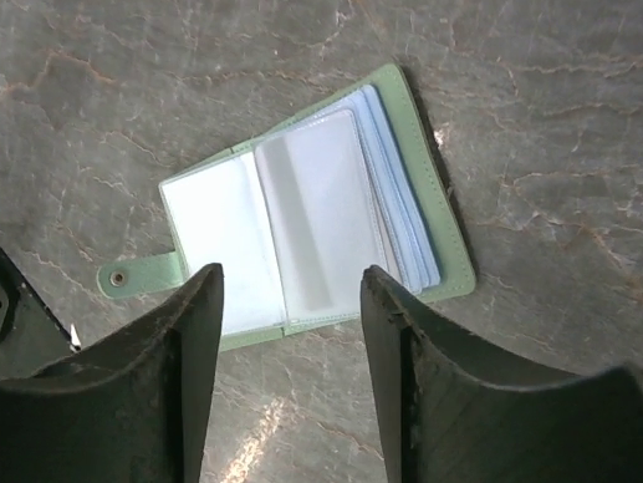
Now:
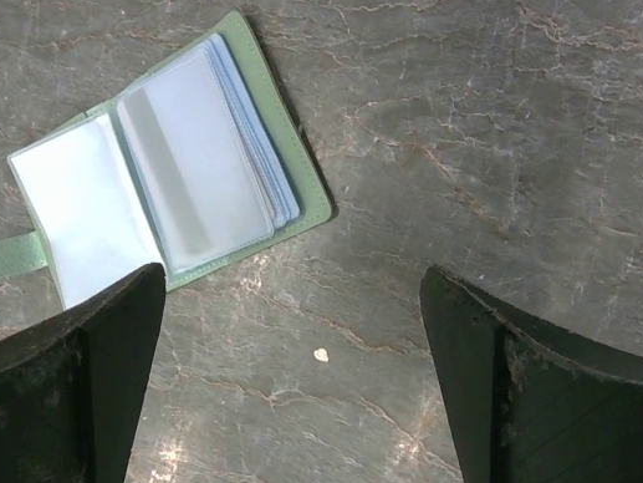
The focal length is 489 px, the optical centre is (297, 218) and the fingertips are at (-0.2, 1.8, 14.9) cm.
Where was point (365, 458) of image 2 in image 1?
out of view
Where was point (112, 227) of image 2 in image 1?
[248, 264]
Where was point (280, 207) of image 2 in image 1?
[417, 272]
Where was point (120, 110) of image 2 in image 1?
[258, 155]
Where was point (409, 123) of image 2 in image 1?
[578, 202]
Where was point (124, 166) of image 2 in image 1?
[264, 208]
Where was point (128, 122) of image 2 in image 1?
[265, 169]
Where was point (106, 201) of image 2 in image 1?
[243, 238]
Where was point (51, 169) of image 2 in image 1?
[197, 200]
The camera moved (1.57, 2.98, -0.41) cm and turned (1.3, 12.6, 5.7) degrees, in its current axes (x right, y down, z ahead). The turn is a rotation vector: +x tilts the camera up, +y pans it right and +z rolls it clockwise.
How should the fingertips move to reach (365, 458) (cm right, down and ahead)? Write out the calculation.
In image 1: out of view, so can't triangulate
Depth ≈ 22.3 cm
Right of the camera = (x − centre x) × depth ÷ focal length = (365 − 297) × 22.3 ÷ 489 = 3.1 cm
Down from the camera = (y − centre y) × depth ÷ focal length = (458 − 218) × 22.3 ÷ 489 = 10.9 cm
Offset = (right, down, depth) − fingertips = (3.1, 10.9, 22.3) − (-0.2, 1.8, 14.9) = (3.3, 9.1, 7.4) cm
Between the fingers? no
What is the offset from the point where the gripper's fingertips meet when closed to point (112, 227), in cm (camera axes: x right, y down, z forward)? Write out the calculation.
In image 1: (248, 264)
Lens distortion: small
With the camera's turn undone = (248, 264) rotated by (-1.3, -12.6, -5.7) degrees = (141, 288)
Shift in y = 288 − 227 = 61 px
Pixels from centre = 288 − 218 = 70 px
Depth = (focal length × move down − pixels from centre × move ahead) ÷ shift = (489 × 2.98 − 70 × (-0.41)) ÷ 61 = (1457.22 − (-28.7)) ÷ 61 = 1485.92 ÷ 61 = 24.4 cm
Right of the camera = (x − centre x) × depth ÷ focal length = (112 − 297) × 24.4 ÷ 489 = -9.2 cm
Down from the camera = (y − centre y) × depth ÷ focal length = (227 − 218) × 24.4 ÷ 489 = 0.4 cm
Offset = (right, down, depth) − fingertips = (-9.2, 0.4, 24.4) − (-0.2, 1.8, 14.9) = (-9.0, -1.4, 9.5) cm
Between the fingers? no
